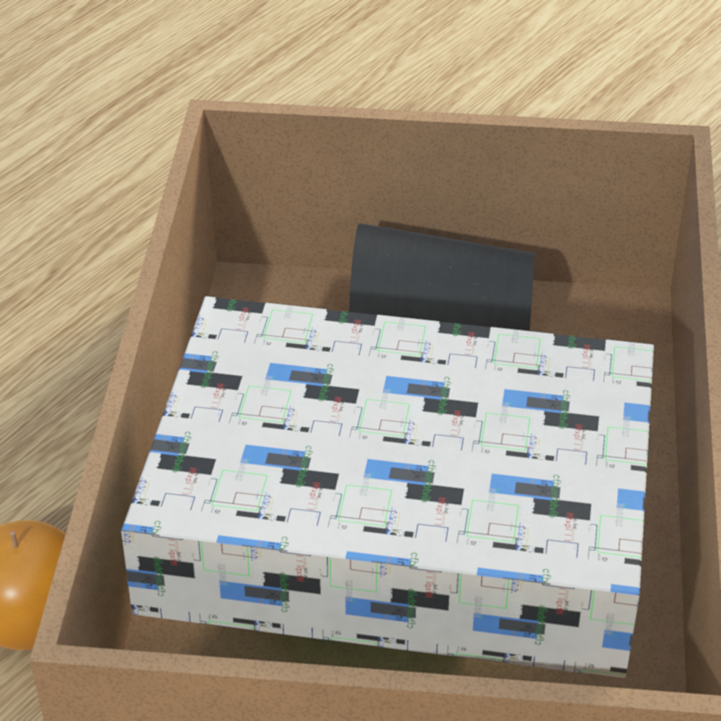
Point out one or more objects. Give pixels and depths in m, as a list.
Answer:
- cup (440,279): 0.980 m

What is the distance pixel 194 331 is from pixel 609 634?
0.822 ft

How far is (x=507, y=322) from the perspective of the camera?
0.985 m

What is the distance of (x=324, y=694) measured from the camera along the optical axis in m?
0.730

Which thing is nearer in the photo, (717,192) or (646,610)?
(646,610)

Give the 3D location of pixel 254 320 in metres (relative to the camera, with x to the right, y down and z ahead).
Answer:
(-0.052, -0.020, 0.854)

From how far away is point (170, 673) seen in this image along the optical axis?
28.77 inches

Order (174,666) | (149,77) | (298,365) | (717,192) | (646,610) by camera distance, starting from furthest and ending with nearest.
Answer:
(149,77) > (717,192) > (646,610) > (298,365) > (174,666)

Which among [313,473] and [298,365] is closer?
[313,473]

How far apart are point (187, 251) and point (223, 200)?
0.077 m

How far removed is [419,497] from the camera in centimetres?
76.6

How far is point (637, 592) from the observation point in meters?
0.726

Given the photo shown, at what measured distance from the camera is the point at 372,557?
740 millimetres

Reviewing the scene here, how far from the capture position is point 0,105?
1.218m

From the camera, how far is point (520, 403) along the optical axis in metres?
0.811

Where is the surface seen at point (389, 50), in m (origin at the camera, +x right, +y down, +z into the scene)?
(0.021, -0.224, 1.262)

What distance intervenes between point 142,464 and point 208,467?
5.07 inches

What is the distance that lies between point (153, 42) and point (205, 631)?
538 mm
